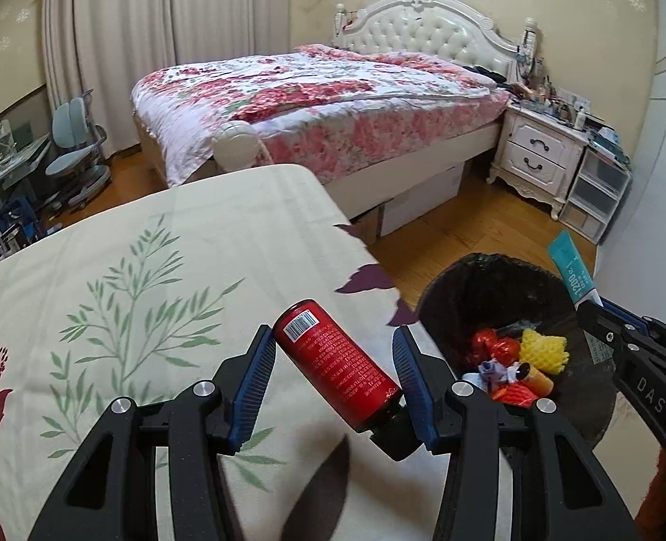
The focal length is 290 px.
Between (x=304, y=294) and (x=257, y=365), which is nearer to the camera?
(x=257, y=365)

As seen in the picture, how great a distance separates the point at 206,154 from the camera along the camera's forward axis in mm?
511

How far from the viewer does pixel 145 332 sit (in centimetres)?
17.4

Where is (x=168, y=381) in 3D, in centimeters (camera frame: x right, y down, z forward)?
(-10.2, 6.9, 15.1)

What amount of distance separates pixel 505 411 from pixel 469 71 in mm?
1802

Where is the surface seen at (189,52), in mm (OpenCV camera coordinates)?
(-1316, -1967, 1873)

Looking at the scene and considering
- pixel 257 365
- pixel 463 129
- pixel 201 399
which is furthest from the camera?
pixel 463 129

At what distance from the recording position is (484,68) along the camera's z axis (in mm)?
1465

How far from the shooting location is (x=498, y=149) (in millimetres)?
1455

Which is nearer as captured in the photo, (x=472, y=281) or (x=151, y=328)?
(x=151, y=328)

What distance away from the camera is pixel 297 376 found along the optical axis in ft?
0.53

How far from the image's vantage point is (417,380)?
0.09m

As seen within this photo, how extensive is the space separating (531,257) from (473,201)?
1.564 ft

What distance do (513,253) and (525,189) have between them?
60.3 cm

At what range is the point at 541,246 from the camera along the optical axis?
1.22m

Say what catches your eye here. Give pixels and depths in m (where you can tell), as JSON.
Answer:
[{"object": "white nightstand", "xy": [539, 154], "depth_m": 1.266}, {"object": "bin", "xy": [467, 282], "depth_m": 0.335}, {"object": "desk chair", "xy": [78, 159]}, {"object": "pink floral cover", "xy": [334, 97], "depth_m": 0.667}, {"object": "floral tablecloth", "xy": [145, 287], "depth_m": 0.204}, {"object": "red can", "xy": [334, 365], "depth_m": 0.099}]

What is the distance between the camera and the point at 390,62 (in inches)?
60.03

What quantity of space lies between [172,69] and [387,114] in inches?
62.88
